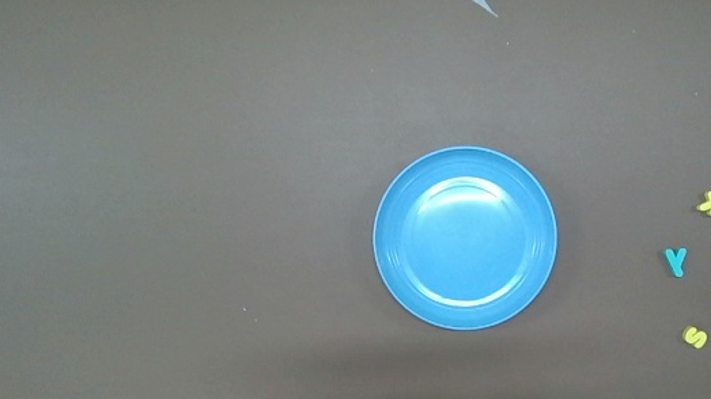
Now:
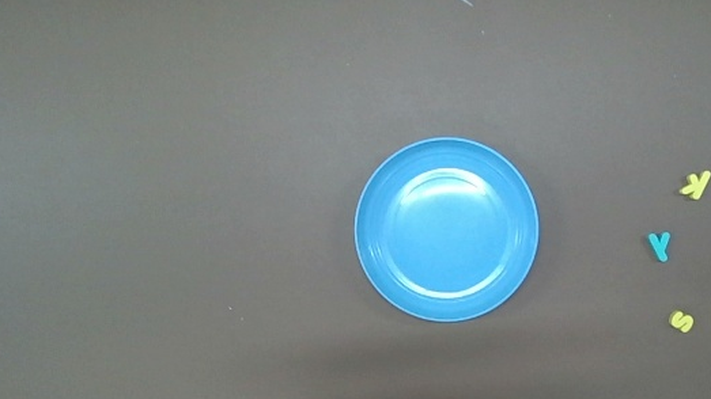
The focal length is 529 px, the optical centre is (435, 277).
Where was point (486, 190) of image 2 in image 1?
[504, 200]
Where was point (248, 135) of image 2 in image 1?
[270, 137]
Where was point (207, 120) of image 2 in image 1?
[229, 120]
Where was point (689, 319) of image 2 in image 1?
[703, 335]
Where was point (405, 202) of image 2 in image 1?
[424, 210]
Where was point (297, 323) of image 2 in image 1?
[311, 326]
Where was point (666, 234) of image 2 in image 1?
[683, 249]
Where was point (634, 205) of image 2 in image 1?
[651, 220]
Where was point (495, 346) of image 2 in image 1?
[509, 356]
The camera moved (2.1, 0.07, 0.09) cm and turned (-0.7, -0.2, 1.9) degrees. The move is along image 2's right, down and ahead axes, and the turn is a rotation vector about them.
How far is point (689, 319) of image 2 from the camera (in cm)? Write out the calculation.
In image 1: (703, 335)
Lens distortion: small
Without the rotation = (703, 335) rotated by (0.7, 0.2, -1.9) degrees = (707, 320)
Disparity in x = 707 - 689 = 18 px
Pixels from centre = 707 - 435 = 272 px
Depth = (focal length * move right - pixels from centre * move ahead) / disparity = (529 * 2.1 - 272 * 0.09) / 18 = (1110.9 - 24.48) / 18 = 1086.42 / 18 = 60.4 cm
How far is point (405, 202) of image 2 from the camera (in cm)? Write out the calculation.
In image 1: (424, 210)
Lens distortion: small
Without the rotation = (424, 210) rotated by (0.7, 0.2, -1.9) degrees = (424, 204)
Disparity in x = 424 - 405 = 19 px
Pixels from centre = 424 - 435 = -11 px
Depth = (focal length * move right - pixels from centre * move ahead) / disparity = (529 * 2.1 - (-11) * 0.09) / 19 = (1110.9 - (-0.99)) / 19 = 1111.89 / 19 = 58.5 cm
